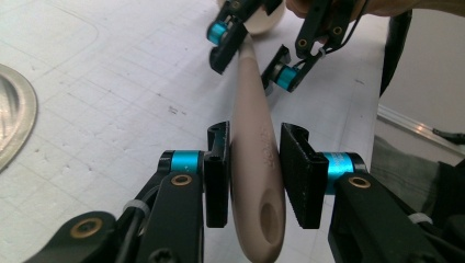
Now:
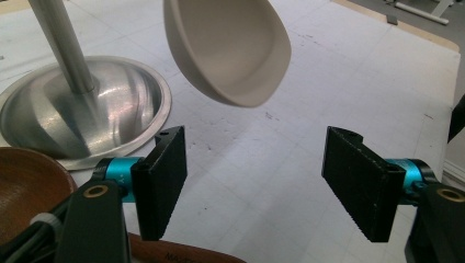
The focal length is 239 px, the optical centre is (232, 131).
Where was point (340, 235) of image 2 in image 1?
hidden
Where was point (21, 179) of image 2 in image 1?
out of view
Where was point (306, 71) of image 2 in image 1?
hidden
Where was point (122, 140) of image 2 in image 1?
out of view
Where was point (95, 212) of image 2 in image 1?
on the gripper
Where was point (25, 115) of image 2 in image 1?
out of view
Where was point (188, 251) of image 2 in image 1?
out of view
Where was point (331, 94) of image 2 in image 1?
hidden
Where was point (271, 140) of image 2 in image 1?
[174, 143]
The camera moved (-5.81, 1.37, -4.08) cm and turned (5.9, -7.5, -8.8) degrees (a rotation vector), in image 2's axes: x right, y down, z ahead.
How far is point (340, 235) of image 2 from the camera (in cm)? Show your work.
Match in image 1: hidden, so can't triangulate
Depth by eye ~ 17.4 cm
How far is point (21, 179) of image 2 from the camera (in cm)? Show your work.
Match in image 1: out of view, so can't triangulate
Depth by eye ~ 15.7 cm
